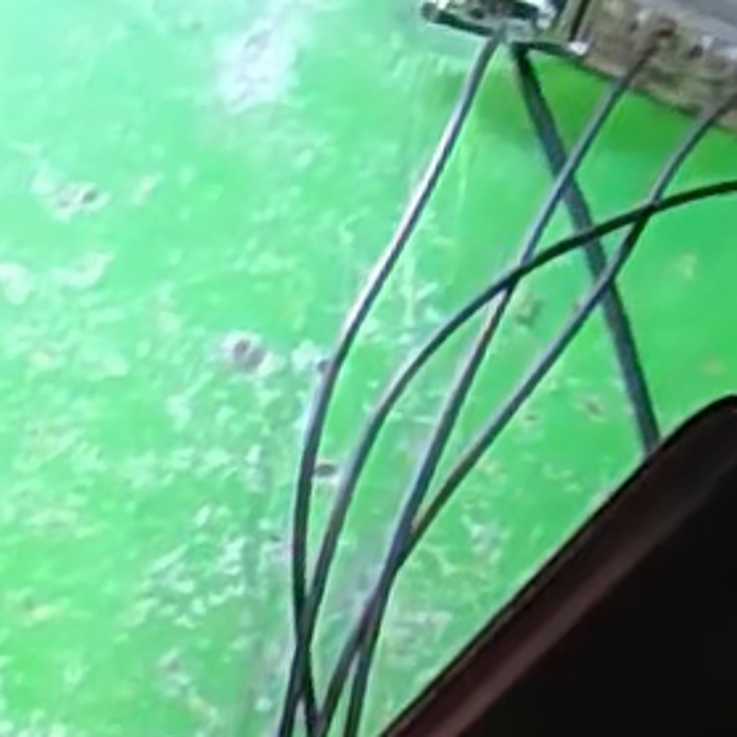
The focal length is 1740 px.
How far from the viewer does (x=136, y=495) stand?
25.6 centimetres

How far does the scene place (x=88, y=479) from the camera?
0.257m

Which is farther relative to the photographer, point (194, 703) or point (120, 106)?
point (120, 106)

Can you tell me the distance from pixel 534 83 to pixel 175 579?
0.113 metres

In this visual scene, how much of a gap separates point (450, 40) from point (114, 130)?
0.060 m

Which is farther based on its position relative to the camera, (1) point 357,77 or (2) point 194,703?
(1) point 357,77

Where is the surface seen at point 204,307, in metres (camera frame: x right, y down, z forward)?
(-0.026, -0.010, 0.274)

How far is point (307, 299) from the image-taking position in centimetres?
27.5

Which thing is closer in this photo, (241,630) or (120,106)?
(241,630)

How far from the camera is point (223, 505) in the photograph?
0.838ft

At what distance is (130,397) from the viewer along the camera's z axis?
26.5 centimetres

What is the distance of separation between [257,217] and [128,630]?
7.4 cm

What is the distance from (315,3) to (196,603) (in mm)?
117

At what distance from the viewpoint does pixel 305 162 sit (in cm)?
28.9

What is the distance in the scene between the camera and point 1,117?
0.952 feet

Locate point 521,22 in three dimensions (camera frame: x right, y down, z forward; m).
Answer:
(0.026, -0.059, 0.299)

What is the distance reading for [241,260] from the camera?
27.8 cm

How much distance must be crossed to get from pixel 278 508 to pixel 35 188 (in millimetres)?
70

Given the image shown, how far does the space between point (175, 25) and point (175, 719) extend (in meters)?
0.126

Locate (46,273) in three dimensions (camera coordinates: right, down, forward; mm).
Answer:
(-51, -15, 274)

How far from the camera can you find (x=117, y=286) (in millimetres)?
274
